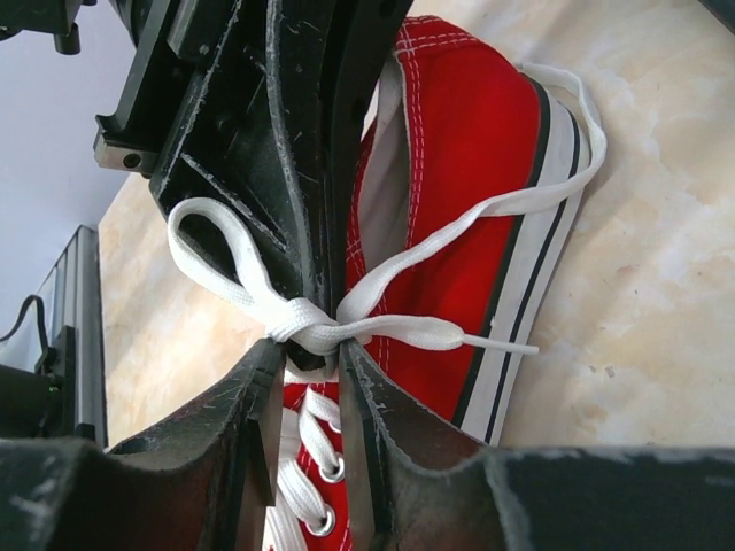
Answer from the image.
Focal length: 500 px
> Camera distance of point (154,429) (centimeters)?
7.8
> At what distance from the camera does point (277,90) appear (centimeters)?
13.3
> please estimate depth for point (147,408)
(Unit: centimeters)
33.3
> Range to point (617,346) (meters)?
0.153
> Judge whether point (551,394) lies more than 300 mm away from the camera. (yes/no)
No.
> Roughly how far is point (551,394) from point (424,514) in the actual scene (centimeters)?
12.1
